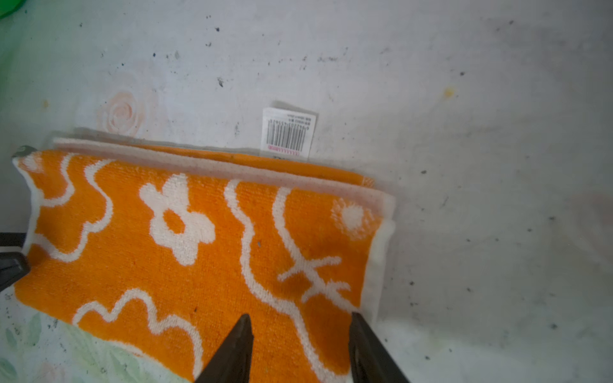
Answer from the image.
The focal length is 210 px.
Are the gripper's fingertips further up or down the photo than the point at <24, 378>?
up
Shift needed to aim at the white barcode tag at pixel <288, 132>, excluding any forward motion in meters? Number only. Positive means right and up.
[-0.006, 0.065]
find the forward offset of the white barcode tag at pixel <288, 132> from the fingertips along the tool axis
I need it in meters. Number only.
0.066
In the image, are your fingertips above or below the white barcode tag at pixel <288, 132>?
below
